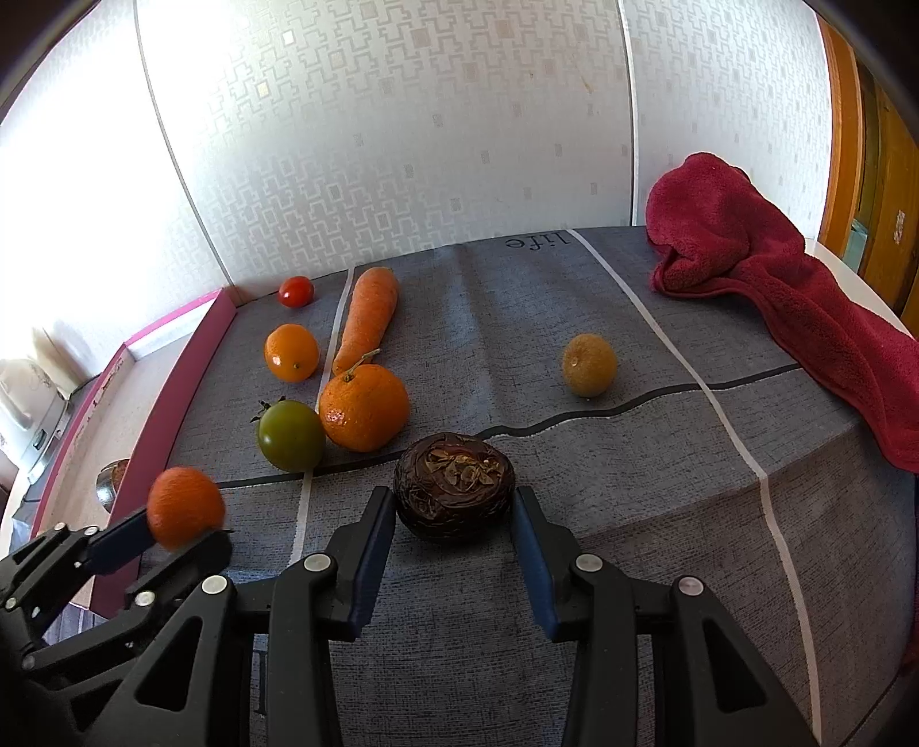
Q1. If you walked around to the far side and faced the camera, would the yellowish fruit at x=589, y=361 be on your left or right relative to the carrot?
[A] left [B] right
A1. A

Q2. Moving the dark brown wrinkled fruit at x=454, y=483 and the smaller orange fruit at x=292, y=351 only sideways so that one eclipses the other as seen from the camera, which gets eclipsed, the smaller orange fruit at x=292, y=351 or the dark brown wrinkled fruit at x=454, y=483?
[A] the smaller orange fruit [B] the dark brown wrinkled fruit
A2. A

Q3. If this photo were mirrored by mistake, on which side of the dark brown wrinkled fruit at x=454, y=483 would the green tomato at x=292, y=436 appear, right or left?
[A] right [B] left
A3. A

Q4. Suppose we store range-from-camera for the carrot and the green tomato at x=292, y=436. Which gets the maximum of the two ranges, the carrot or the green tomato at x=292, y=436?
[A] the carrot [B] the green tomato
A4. A

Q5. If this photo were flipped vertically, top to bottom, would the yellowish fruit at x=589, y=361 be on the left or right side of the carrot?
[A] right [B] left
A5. A

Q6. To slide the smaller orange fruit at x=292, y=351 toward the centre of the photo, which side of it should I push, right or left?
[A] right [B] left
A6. B

